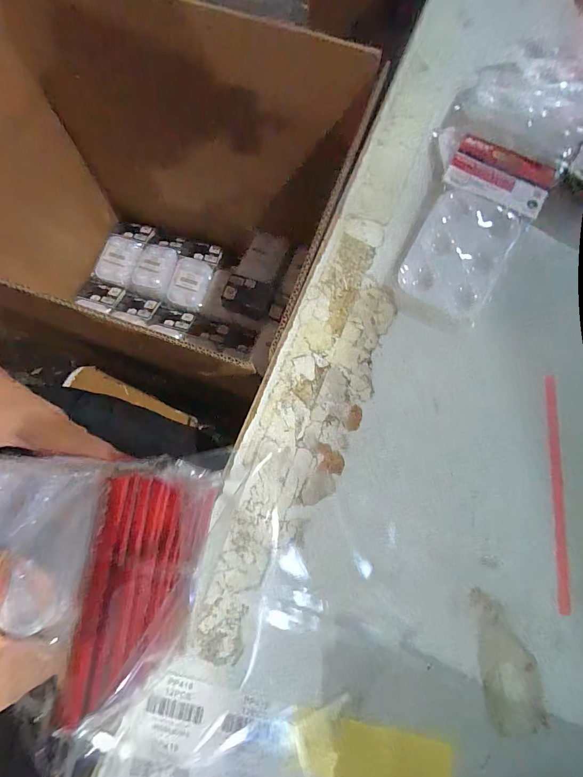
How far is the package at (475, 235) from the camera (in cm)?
35.6
